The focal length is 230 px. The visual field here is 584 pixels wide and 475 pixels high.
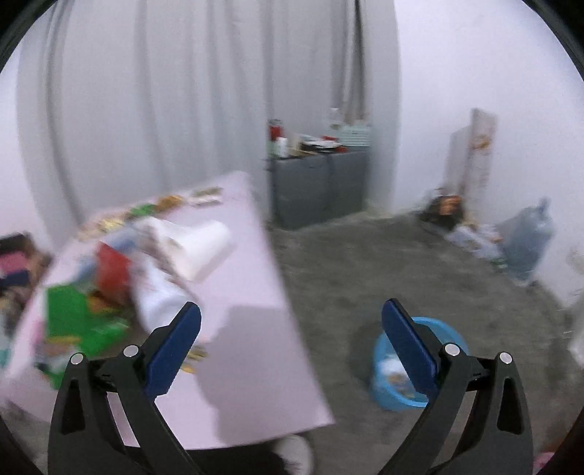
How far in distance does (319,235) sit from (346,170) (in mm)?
388

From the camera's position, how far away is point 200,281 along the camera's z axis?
0.315m

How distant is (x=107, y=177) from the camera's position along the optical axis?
2.971ft

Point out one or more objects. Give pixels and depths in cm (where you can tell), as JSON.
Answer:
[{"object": "blue basin", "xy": [398, 384]}, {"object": "grey cabinet", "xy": [318, 186], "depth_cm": 115.7}, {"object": "water jug", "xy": [526, 241]}]

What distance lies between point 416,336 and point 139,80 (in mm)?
1351

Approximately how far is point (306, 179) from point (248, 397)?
1.048 meters

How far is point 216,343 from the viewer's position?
22.7 cm

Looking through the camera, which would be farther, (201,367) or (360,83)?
(360,83)

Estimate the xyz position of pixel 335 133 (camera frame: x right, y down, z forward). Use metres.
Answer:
(0.267, -0.629, 1.182)

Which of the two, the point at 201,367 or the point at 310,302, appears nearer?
the point at 201,367

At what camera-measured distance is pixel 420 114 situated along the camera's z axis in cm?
100.8

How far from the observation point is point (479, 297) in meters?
0.745

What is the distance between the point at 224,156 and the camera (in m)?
1.101

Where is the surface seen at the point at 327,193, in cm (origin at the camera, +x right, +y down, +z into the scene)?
(21.0, -26.6, 120.2)

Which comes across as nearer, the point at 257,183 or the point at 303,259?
the point at 303,259

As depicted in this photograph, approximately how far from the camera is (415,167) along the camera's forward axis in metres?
1.217

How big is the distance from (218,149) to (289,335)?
1081mm

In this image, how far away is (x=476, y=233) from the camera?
38.62 inches
